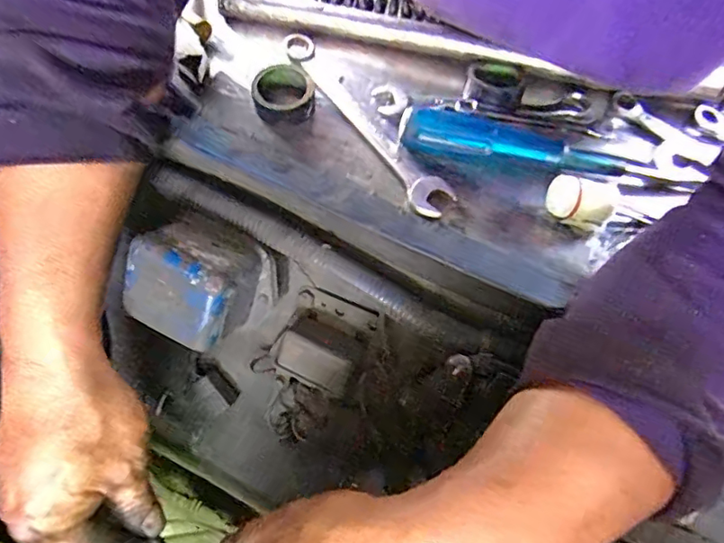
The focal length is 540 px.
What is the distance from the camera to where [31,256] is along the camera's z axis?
0.271 metres

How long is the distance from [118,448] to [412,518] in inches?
6.70

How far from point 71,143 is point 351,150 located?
161 mm

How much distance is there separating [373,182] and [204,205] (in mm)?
105

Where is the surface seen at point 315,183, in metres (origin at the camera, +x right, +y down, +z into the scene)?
(-0.029, -0.054, 0.334)

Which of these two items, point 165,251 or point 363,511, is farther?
point 165,251

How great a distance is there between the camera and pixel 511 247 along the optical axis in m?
0.323

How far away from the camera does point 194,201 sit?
331mm

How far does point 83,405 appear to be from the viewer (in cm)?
27.9

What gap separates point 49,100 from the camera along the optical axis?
0.873 feet

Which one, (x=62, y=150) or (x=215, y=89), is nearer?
(x=62, y=150)

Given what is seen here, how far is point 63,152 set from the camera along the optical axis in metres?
0.275

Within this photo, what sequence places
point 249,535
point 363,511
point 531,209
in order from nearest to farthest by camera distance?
point 363,511, point 249,535, point 531,209

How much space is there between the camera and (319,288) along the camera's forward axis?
35.3 centimetres

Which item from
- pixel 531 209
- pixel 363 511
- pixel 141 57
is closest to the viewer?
pixel 363 511

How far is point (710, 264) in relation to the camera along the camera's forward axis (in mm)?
247

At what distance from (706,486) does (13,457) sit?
0.319 m

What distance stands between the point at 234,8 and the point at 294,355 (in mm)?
255

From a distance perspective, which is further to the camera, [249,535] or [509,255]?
[509,255]

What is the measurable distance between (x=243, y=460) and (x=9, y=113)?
0.882ft

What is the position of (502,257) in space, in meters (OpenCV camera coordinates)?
(0.083, -0.008, 0.318)

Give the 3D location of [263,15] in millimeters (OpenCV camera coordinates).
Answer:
(-72, -187, 395)

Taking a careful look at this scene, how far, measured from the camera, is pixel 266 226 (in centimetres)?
33.1
